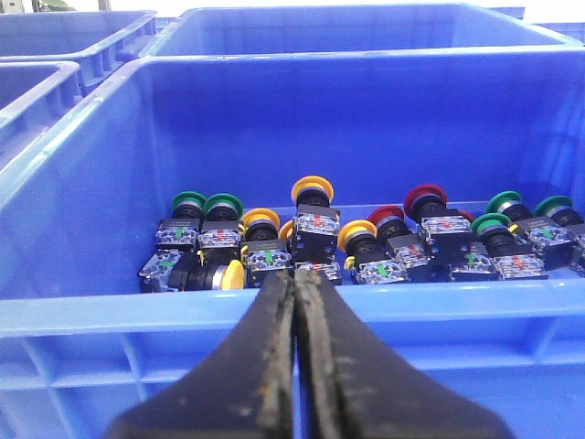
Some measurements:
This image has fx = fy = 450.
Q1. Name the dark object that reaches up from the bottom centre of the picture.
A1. The robot's gripper

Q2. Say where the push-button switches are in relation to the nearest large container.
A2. The push-button switches are inside the blue bin.

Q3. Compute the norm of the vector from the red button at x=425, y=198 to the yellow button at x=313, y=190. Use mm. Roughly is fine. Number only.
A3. 98

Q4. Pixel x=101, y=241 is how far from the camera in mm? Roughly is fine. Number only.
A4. 292

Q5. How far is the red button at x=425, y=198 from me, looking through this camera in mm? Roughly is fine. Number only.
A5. 393

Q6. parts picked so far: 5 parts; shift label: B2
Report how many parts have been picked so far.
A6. 5 parts have been picked so far.

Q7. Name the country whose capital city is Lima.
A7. Lima is the capital of Peru.

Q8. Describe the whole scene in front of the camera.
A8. A blue plastic bin holds a jumble of push-button switches with dark bodies and coloured round caps. More blue bins stand behind it and to the left, and a dark gripper reaches in from the bottom of the view.

